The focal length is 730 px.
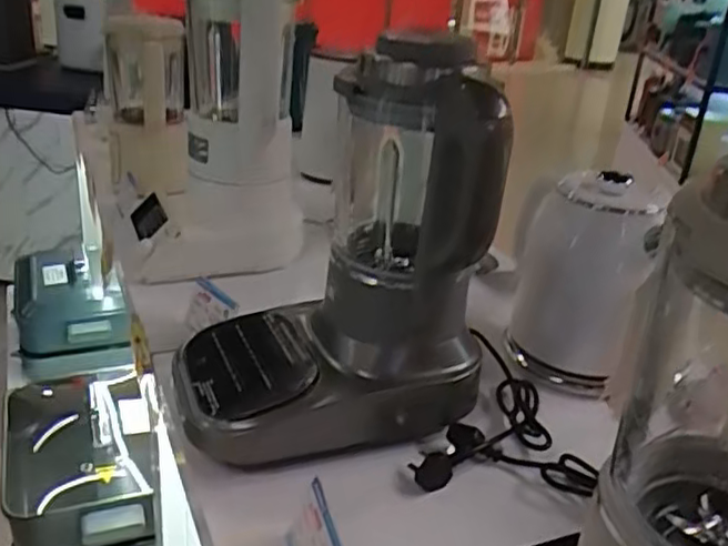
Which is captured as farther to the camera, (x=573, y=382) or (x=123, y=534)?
(x=123, y=534)

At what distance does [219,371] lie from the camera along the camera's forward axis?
70.6cm

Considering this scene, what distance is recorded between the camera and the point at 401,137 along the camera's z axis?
64.5cm

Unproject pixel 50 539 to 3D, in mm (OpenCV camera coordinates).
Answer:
(-432, 367, 1003)

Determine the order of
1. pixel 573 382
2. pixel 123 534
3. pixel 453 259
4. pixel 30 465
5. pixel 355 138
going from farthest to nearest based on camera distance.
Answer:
pixel 30 465, pixel 123 534, pixel 573 382, pixel 355 138, pixel 453 259

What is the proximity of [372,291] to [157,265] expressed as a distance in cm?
46.5

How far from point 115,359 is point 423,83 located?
43.24 inches

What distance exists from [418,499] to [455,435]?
82 mm

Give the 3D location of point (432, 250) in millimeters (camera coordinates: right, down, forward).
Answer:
(60, -20, 644)

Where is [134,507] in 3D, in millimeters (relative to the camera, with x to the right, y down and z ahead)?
(-316, 323, 1003)

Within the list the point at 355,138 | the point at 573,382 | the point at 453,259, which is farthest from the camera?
the point at 573,382

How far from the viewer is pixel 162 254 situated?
1.001 meters

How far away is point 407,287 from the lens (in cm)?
66.8

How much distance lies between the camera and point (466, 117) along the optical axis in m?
0.603

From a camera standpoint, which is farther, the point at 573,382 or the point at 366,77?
the point at 573,382

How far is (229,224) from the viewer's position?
3.379 feet

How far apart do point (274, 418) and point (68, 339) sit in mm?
947

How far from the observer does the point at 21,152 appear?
251.0cm

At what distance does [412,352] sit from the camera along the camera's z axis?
0.702 m

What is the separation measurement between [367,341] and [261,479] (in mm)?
162

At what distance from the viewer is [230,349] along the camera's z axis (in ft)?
2.635

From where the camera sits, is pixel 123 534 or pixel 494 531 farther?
pixel 123 534

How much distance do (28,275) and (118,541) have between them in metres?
0.766
